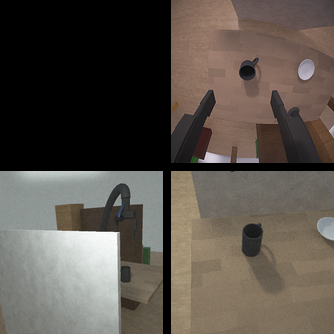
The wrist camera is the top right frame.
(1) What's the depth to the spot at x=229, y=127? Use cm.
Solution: about 197.4 centimeters
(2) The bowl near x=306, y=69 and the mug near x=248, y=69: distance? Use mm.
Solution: about 336 millimeters
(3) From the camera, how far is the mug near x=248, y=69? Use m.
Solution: about 0.432 meters
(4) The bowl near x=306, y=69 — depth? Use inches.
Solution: about 17.5 inches
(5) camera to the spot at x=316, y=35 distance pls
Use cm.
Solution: about 118.3 centimeters
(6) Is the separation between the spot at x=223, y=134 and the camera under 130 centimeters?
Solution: no
